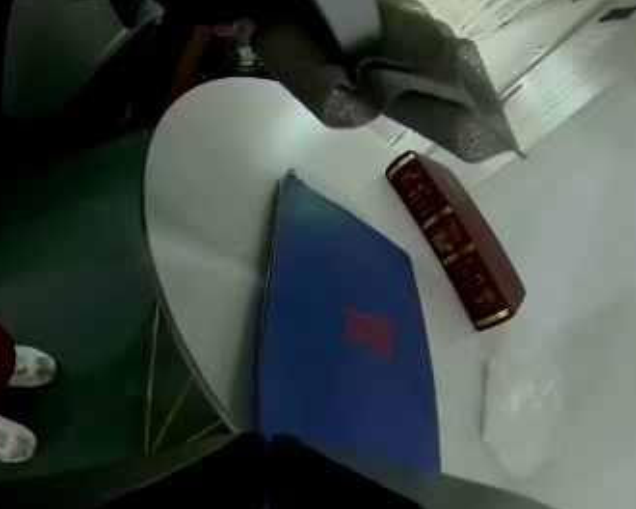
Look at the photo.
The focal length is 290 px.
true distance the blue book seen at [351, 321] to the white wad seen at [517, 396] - 19.9 centimetres
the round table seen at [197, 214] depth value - 15.5 centimetres
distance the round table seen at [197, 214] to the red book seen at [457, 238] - 27.9 centimetres
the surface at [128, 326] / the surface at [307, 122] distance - 69.6 centimetres
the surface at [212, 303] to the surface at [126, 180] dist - 107.4 centimetres
